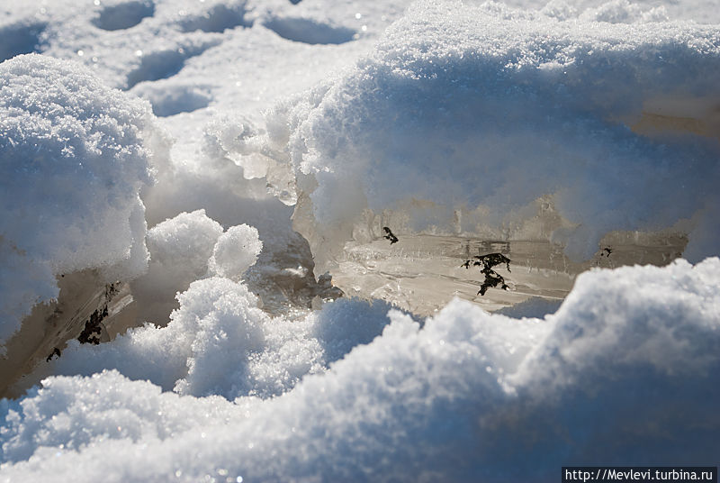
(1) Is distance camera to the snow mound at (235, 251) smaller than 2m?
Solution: Yes.
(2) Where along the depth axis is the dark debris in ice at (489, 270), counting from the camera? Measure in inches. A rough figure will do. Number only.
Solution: 33
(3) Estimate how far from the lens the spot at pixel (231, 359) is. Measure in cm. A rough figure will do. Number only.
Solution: 73
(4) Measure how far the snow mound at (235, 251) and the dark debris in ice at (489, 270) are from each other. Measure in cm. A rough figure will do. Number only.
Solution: 26
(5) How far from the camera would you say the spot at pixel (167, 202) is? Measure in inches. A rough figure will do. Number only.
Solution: 45
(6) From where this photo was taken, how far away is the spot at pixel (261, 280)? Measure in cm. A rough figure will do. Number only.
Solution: 109
